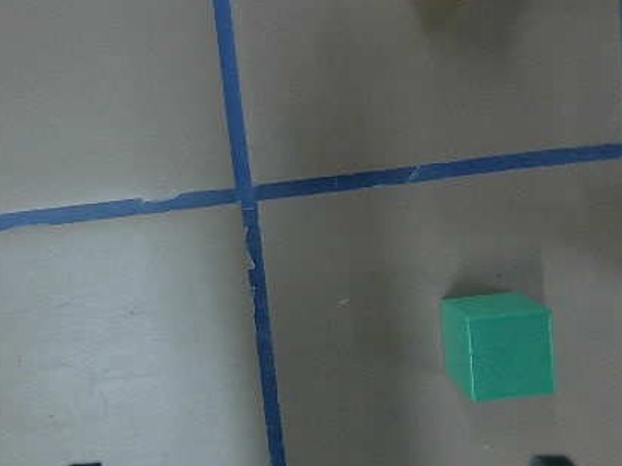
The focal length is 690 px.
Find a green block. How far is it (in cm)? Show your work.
Pixel: (501, 346)
Endpoints: (495, 292), (502, 399)
Apparent size = sqrt((502 - 495)**2 + (399 - 292)**2) = 107 px
True size ~ 6.5 cm
Depth = focal length * true size / apparent size = 690 * 6.5 / 107 = 41.9 cm
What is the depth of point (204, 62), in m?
0.420
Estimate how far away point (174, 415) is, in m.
0.443
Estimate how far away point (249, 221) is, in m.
0.431
